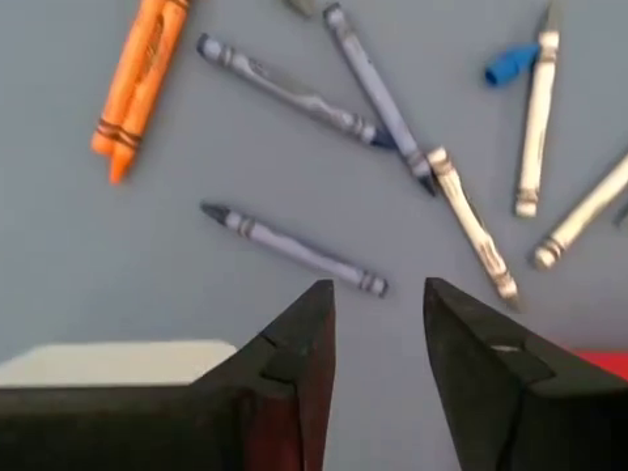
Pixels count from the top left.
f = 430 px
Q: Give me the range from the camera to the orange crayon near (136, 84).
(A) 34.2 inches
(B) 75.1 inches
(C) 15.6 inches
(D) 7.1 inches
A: D
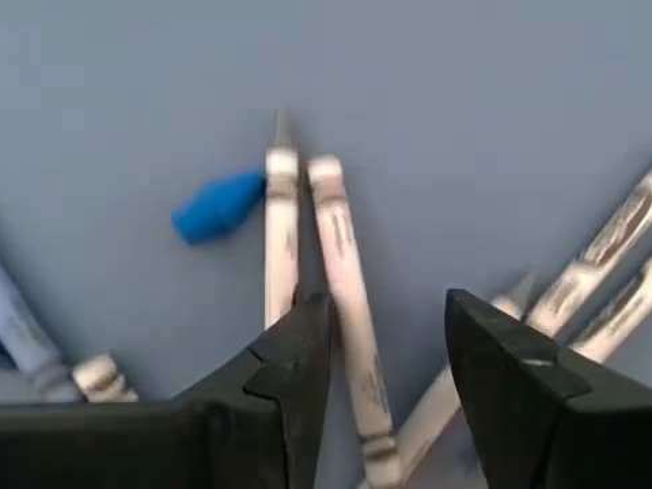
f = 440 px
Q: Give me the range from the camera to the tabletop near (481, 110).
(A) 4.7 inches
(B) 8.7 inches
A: A
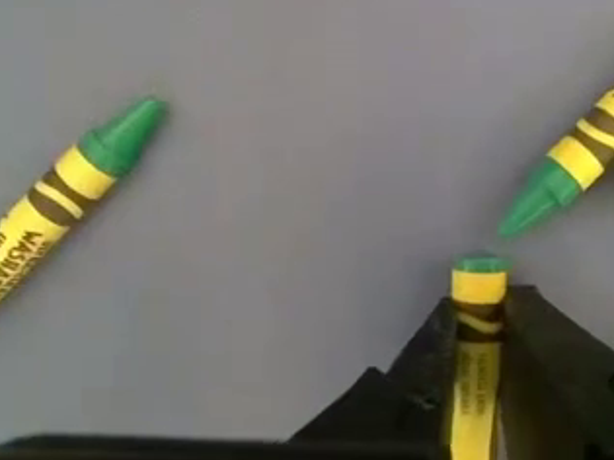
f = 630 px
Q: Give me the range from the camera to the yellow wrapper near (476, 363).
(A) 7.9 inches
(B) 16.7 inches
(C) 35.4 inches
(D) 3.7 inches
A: D
